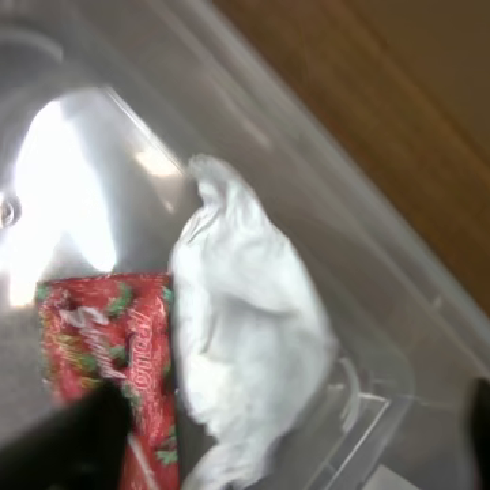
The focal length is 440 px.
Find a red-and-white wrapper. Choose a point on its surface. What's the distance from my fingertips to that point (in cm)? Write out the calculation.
Where the fingertips would meet: at (296, 402), depth ≈ 9.5 cm
Red-and-white wrapper: at (108, 357), depth ≈ 18.9 cm
Forward = object depth - fingertip depth = 18.9 - 9.5 = 9.4 cm
Right of the fingertips ≈ -8.2 cm
Down from the fingertips ≈ 1.4 cm
Distance = sqrt(forward^2 + right^2 + down^2) = sqrt(9.4^2 + (-8.2)^2 + 1.4^2) = 12.6 cm
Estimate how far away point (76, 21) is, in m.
0.233
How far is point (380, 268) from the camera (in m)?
0.179
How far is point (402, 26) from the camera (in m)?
0.313
